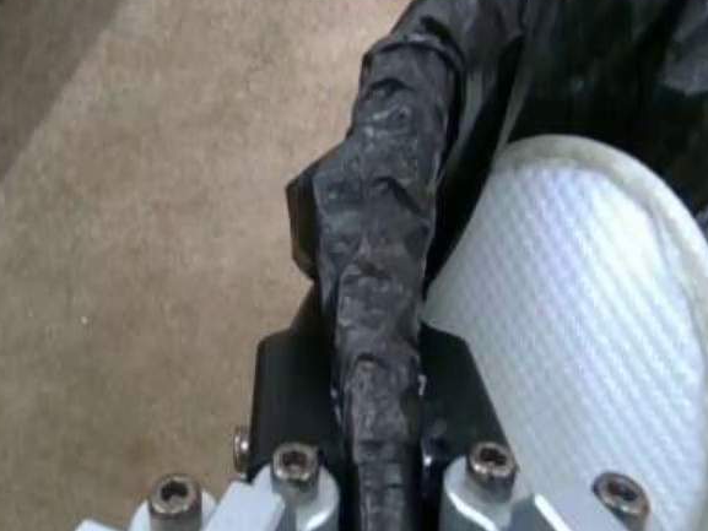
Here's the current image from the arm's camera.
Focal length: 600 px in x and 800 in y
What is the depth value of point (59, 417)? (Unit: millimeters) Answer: 467 millimeters.
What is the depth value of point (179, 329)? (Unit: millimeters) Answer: 516 millimeters.
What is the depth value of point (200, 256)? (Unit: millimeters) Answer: 550 millimeters.
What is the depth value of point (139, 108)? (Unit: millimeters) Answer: 612 millimeters.
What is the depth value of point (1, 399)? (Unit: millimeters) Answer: 465 millimeters.
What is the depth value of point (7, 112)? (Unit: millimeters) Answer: 586 millimeters.
